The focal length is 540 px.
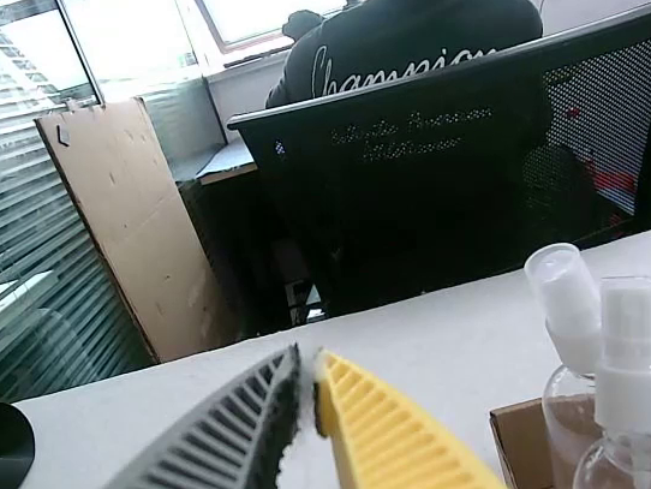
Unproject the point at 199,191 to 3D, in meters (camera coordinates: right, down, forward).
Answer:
(-0.359, -0.151, 1.564)

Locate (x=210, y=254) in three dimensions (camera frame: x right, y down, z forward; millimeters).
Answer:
(-315, 26, 1498)

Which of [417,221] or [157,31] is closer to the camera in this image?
[417,221]

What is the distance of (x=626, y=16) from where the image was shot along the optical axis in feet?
1.563

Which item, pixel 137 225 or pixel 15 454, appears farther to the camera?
pixel 137 225

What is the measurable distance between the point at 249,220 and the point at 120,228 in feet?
2.288

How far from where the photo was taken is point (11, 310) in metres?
0.919

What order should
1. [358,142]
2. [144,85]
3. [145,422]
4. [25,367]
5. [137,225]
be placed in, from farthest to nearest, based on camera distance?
[144,85] > [137,225] > [25,367] > [358,142] > [145,422]

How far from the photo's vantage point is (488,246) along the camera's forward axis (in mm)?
644

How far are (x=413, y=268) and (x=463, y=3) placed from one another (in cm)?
40.1

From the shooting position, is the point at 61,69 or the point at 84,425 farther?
the point at 61,69

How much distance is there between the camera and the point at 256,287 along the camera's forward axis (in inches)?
70.08

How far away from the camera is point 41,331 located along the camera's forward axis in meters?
0.975

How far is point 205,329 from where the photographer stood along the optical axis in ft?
4.354

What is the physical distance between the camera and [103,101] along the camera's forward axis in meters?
1.212

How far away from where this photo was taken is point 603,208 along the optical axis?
638 millimetres

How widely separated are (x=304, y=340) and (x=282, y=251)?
1328 millimetres

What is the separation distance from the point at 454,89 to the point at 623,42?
0.160 m

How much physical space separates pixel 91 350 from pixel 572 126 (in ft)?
3.122

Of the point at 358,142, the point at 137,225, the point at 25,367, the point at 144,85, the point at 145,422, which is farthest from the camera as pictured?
the point at 144,85

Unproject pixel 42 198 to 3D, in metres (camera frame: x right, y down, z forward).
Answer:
(-0.535, -0.086, 1.046)

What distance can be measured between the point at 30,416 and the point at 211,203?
3.704 ft

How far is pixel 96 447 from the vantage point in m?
0.435
